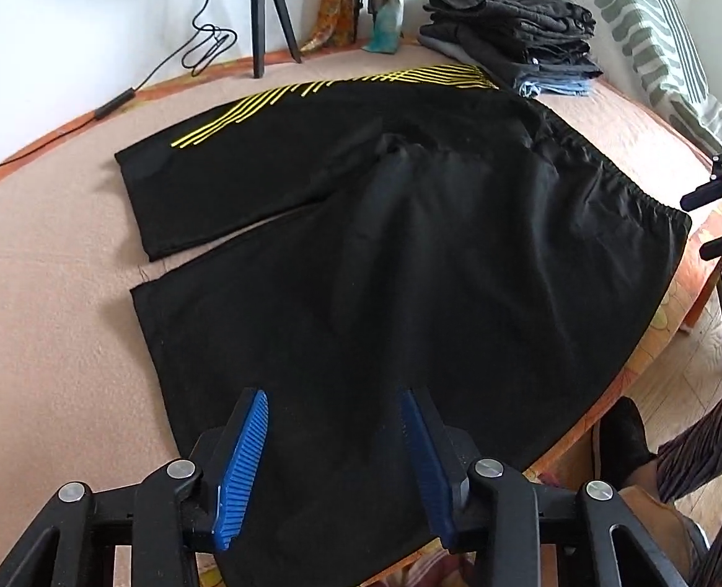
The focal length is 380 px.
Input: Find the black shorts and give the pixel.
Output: (405, 257)
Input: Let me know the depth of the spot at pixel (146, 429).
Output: ~17.3 cm
